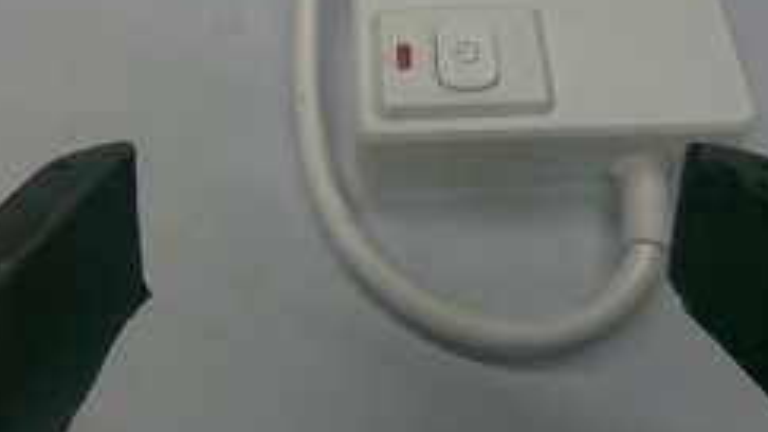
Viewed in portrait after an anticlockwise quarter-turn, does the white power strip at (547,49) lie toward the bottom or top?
top

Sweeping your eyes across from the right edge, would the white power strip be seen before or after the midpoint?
before

